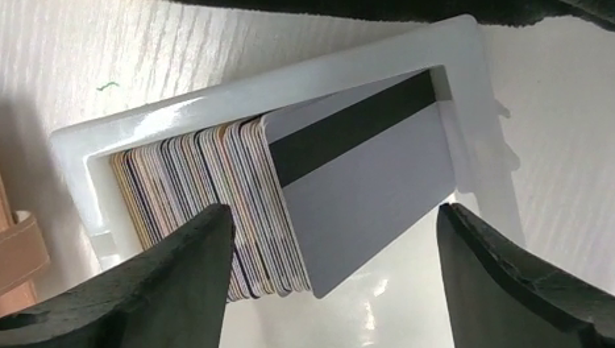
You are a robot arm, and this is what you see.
> need distance the spot at (225,215) to the spot at (528,11)
1) 2.5 inches
2) 4.9 inches
2)
> how much behind the spot at (146,309) is the spot at (528,11)
1) 4.0 inches
2) 2.2 inches
1)
> Could you tell me how far apart the spot at (304,158) and the spot at (568,295) really are?
1) 3.5 inches
2) 2.5 inches
3) 5.0 inches
1)
> What's the depth of the spot at (568,295) in this frame?
1) 4.9 inches
2) 3.3 inches
3) 1.5 inches
4) 2.3 inches
2)
> the depth at the spot at (304,158)?
1) 4.0 inches
2) 6.4 inches
2)
